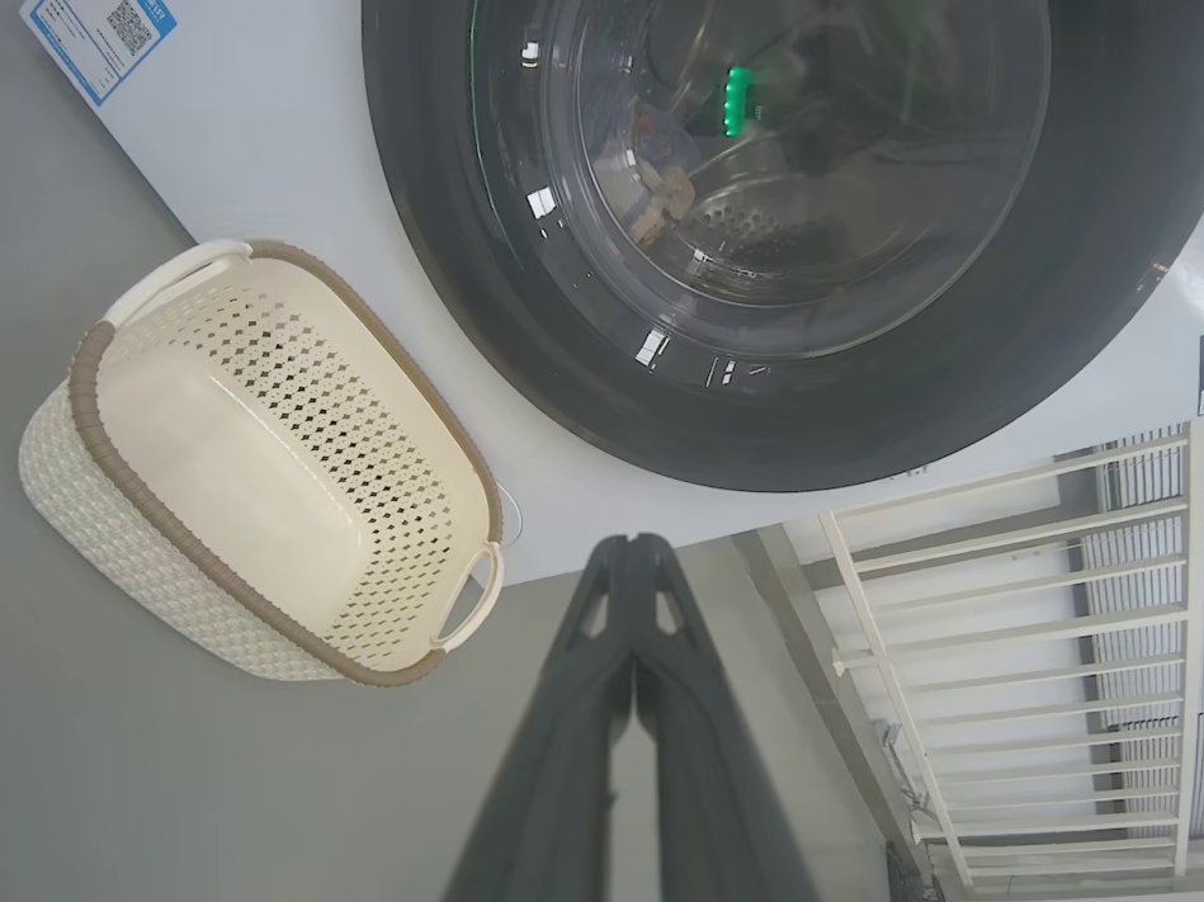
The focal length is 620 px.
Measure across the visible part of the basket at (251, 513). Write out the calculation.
Real size ~ 24.0 cm
Edges: (158, 615), (402, 350)
Size in the image = sqrt((402 - 158)**2 + (615 - 350)**2) = 360 px
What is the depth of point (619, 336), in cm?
43.3
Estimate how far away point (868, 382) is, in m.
0.42
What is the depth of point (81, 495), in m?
0.32
